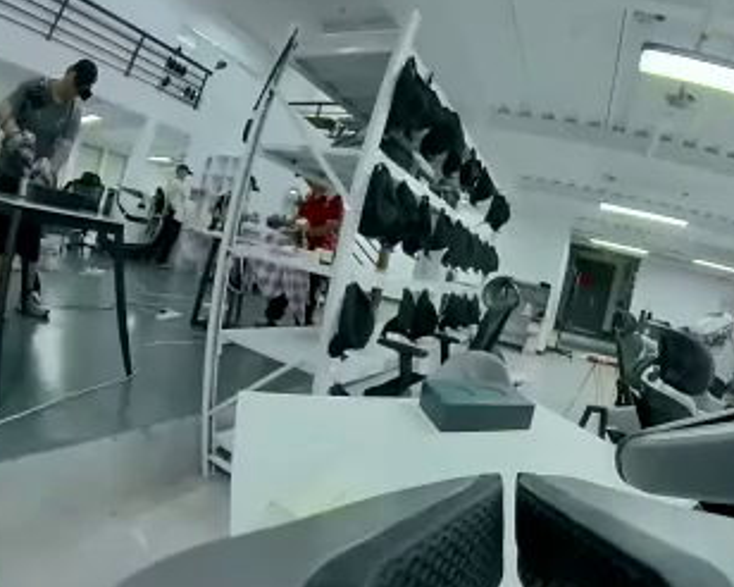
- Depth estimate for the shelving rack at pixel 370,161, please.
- 1.22 m
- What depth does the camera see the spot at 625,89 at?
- 2.11 m
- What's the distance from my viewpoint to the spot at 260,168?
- 5.21 m
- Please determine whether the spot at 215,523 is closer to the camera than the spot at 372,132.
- No
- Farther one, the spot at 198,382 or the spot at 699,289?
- The spot at 699,289
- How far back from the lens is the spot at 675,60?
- 1.24 m
